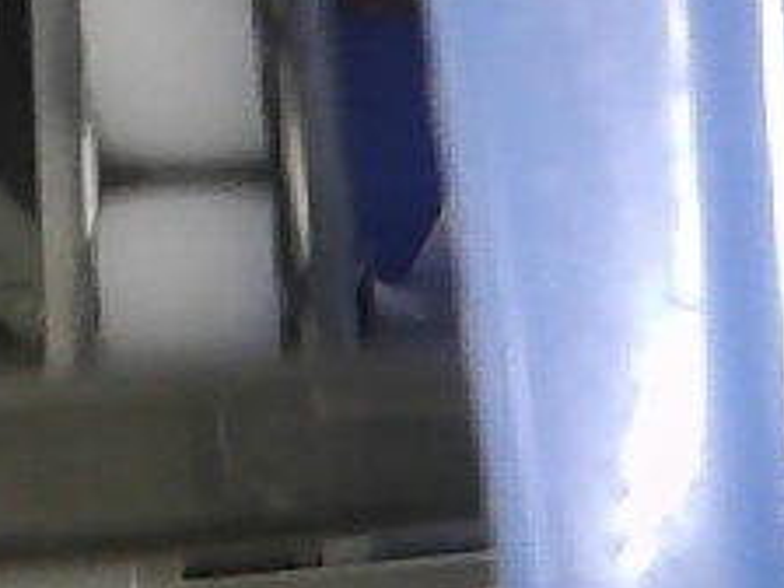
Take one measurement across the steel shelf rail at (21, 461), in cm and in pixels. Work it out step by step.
Real size ≈ 2.8 cm
Endpoints: (17, 372), (27, 561)
Apparent size = √((27 − 17)² + (561 − 372)²) = 189 px
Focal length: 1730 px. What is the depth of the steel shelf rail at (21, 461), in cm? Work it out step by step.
Depth = focal length × real size / apparent size = 1730 × 2.8 / 189 = 25.6 cm
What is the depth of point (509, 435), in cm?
9.4
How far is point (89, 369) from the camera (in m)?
0.242
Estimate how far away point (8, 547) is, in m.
0.249
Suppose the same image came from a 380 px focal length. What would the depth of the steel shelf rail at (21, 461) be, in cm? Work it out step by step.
Depth = focal length × real size / apparent size = 380 × 2.8 / 189 = 5.6 cm
